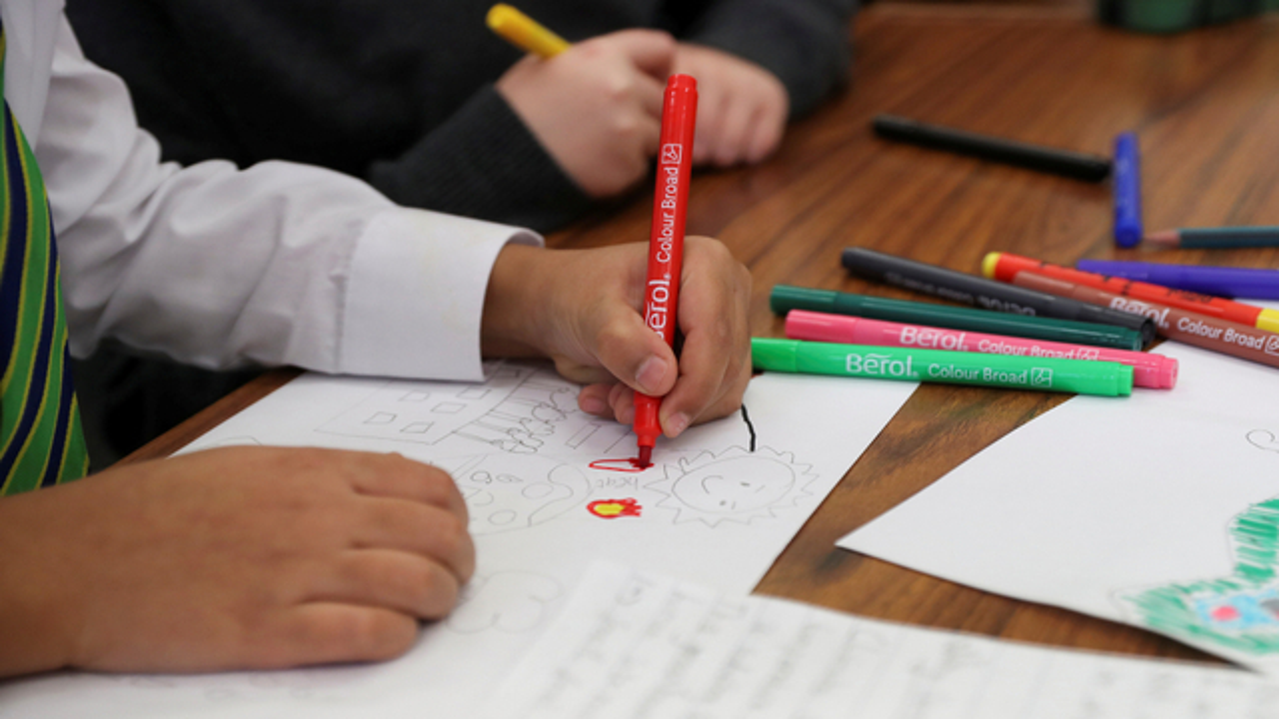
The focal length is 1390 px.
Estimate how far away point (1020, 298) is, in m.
0.53
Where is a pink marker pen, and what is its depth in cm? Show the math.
Pixel: (970, 342)
Endpoints: (786, 322), (1174, 370)
Size in the image = √((1174 − 786)² + (370 − 322)²) = 391 px
Actual size ≈ 14.3 cm
Distance = focal length × actual size ÷ size in the image = 1390 × 14.3 ÷ 391 = 50.8 cm
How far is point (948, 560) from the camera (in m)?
0.41
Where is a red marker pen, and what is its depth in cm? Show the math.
Pixel: (668, 238)
Endpoints: (644, 466), (680, 74)
Size in the image = √((680 − 644)² + (466 − 74)²) = 394 px
Actual size ≈ 13.3 cm
Distance = focal length × actual size ÷ size in the image = 1390 × 13.3 ÷ 394 = 46.9 cm
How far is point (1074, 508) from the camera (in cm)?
42.4
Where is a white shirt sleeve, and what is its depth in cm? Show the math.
Pixel: (250, 252)
Endpoints: (42, 172), (478, 328)
Size in the image = √((478 − 42)² + (328 − 172)²) = 463 px
Actual size ≈ 18.0 cm
Distance = focal length × actual size ÷ size in the image = 1390 × 18.0 ÷ 463 = 54.0 cm
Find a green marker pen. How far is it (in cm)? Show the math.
Pixel: (944, 366)
Endpoints: (752, 354), (1132, 382)
Size in the image = √((1132 − 752)² + (382 − 354)²) = 381 px
Actual size ≈ 13.4 cm
Distance = focal length × actual size ÷ size in the image = 1390 × 13.4 ÷ 381 = 48.9 cm
